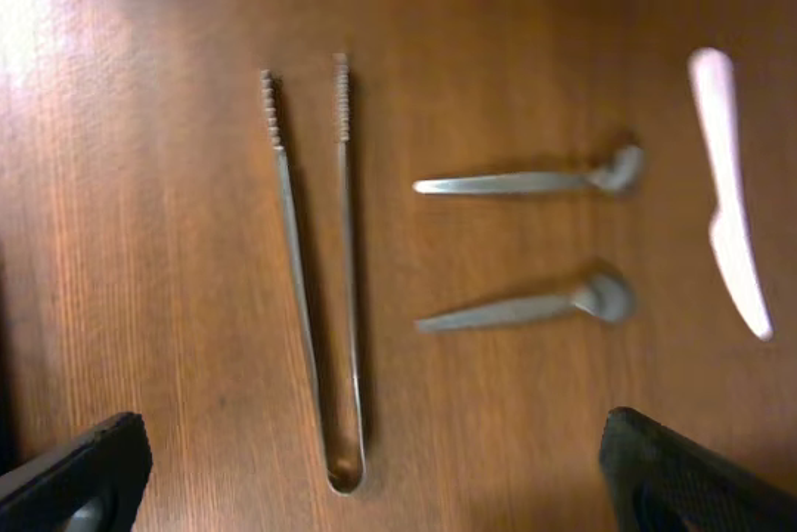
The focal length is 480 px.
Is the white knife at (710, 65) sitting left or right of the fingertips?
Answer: Right.
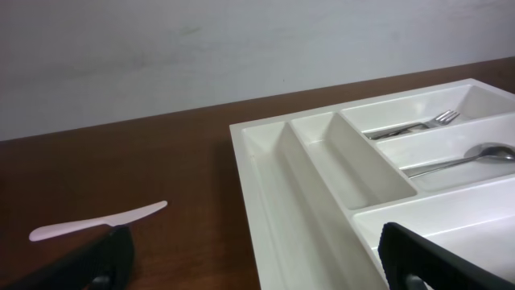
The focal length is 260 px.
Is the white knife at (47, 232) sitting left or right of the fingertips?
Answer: Left.
